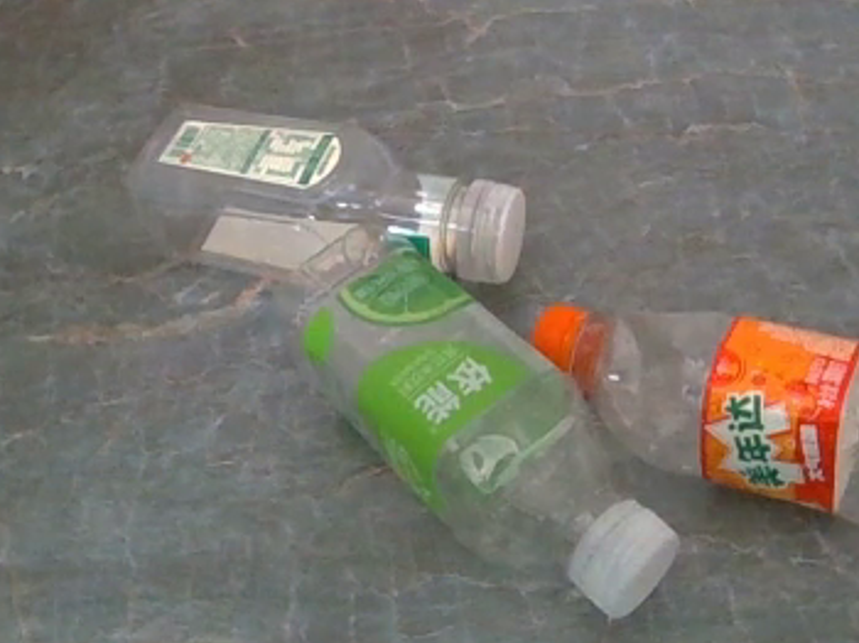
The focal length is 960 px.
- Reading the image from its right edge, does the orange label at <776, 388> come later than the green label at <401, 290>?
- No.
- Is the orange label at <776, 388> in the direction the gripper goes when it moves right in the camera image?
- Yes.
